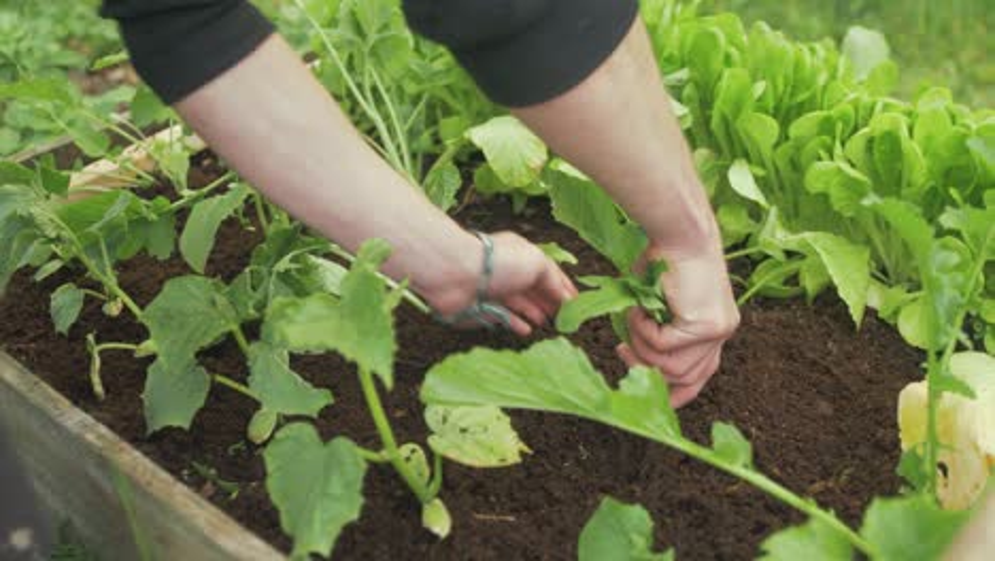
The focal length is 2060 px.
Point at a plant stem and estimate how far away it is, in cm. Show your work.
Position in the image: (390, 438)
Opposite edges: (360, 366), (422, 502)
Size in pixels = sqrt((422 - 360)^2 + (502 - 366)^2) = 149 px
Real size ≈ 8.9 cm
Depth = focal length * real size / size in pixels = 2060 * 8.9 / 149 = 123.0 cm
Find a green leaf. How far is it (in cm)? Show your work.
Position in the image: (553, 387)
Opposite edges: (430, 370), (675, 413)
Size in pixels = sqrt((675 - 430)^2 + (413 - 370)^2) = 249 px
Real size ≈ 13.4 cm
Depth = focal length * real size / size in pixels = 2060 * 13.4 / 249 = 110.9 cm
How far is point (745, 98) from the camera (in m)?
1.51
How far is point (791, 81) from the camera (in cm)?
154.5
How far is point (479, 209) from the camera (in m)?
1.68
